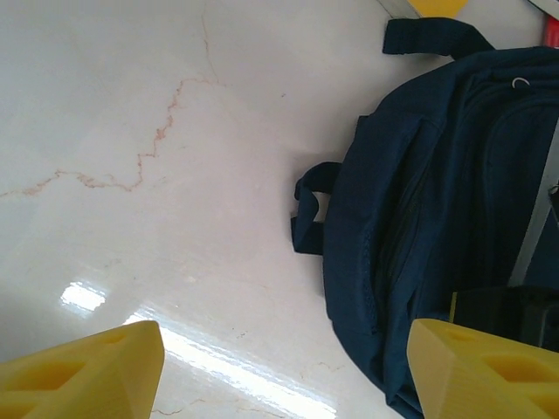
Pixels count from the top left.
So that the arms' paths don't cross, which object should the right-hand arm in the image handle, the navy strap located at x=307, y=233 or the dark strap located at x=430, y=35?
The dark strap.
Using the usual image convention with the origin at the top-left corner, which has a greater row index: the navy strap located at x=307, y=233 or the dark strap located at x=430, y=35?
The navy strap.
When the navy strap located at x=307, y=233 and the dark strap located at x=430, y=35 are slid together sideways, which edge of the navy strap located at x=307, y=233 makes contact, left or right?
Right.
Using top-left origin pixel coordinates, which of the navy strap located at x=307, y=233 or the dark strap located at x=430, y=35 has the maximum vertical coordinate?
The navy strap.
